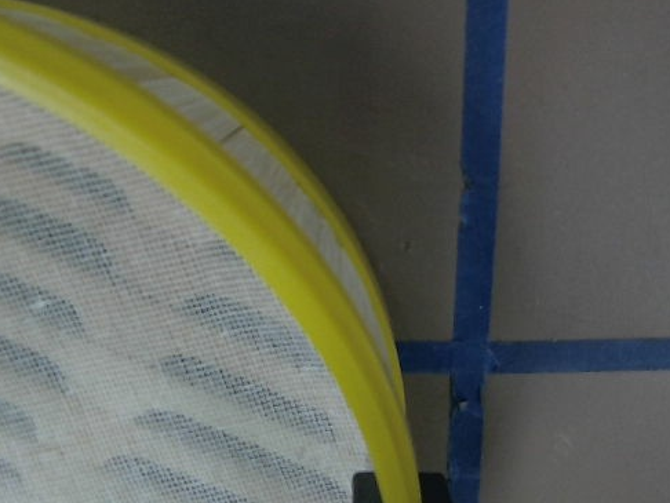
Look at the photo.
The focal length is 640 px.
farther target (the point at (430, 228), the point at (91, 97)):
the point at (430, 228)
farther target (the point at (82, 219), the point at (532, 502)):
the point at (532, 502)
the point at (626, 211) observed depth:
0.164 metres
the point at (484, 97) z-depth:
0.157 metres
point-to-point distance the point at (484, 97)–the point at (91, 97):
0.094 metres
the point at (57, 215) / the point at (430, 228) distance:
0.089 metres
